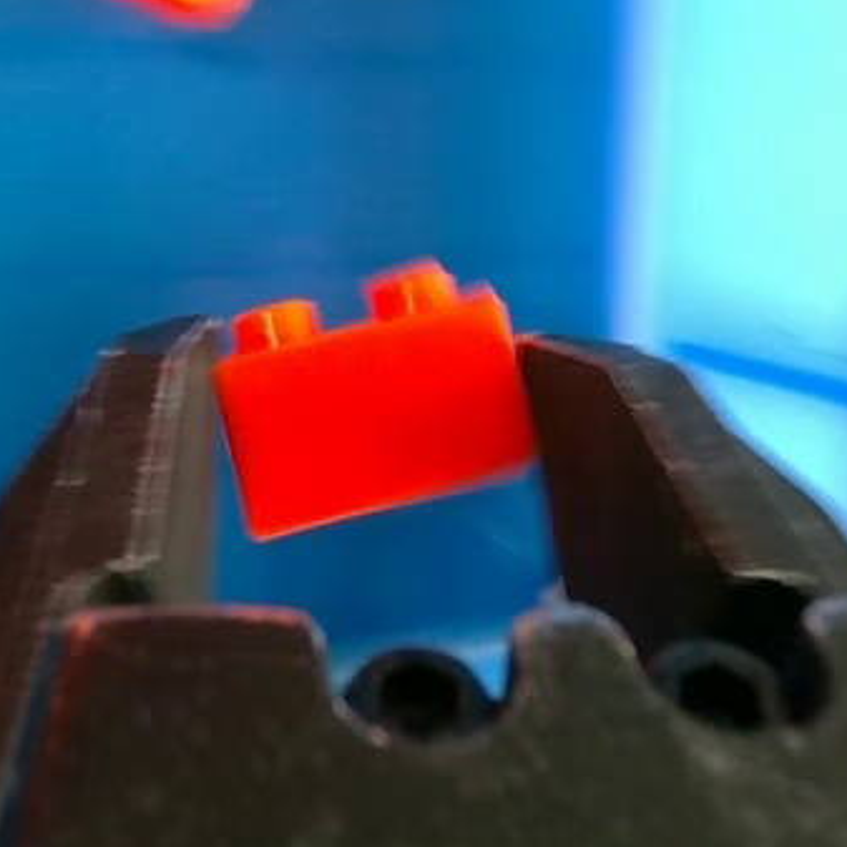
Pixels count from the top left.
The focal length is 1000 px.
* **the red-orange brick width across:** 0.02 meters
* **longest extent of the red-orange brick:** 0.03 meters
